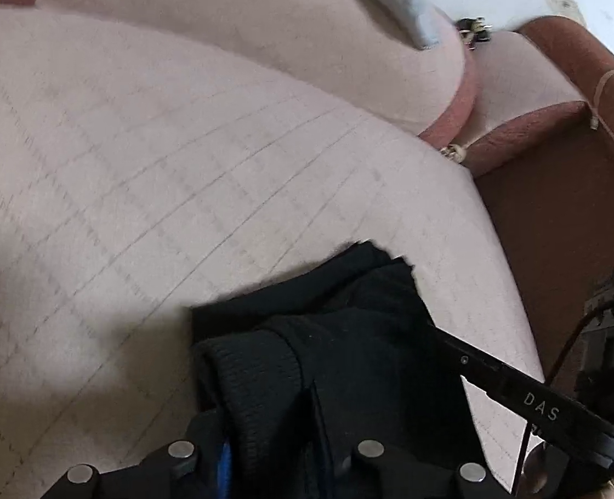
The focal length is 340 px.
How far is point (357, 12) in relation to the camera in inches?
14.46

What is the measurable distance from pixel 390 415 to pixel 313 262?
0.381ft

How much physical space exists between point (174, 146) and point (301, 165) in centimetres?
11.5

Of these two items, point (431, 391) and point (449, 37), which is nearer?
point (431, 391)

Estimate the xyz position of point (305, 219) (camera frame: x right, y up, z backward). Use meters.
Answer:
(-0.001, 0.023, -0.257)

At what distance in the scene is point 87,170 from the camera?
16.7cm

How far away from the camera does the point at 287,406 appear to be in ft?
0.354

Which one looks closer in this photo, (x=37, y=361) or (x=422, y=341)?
(x=37, y=361)

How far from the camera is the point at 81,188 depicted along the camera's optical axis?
0.160 meters

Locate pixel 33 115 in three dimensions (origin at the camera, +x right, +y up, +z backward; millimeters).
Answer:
(-178, 100, -158)

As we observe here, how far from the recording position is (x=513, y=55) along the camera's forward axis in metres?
0.586

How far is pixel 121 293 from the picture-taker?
14.8 cm

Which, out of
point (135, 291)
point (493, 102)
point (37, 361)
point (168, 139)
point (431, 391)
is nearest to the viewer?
point (37, 361)

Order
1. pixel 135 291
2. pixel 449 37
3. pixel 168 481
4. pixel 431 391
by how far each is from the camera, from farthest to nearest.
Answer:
pixel 449 37 > pixel 431 391 > pixel 135 291 > pixel 168 481

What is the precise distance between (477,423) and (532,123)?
2.015 ft

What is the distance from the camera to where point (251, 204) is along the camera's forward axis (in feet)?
0.758

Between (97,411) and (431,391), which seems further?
(431,391)

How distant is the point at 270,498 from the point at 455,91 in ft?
2.045

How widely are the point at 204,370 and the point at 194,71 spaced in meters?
0.286

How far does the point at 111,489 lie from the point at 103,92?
257mm

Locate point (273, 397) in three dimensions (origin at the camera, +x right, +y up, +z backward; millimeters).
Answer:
(-11, -50, -107)

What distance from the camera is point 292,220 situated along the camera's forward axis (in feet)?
0.813

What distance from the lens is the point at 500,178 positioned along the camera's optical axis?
673 millimetres
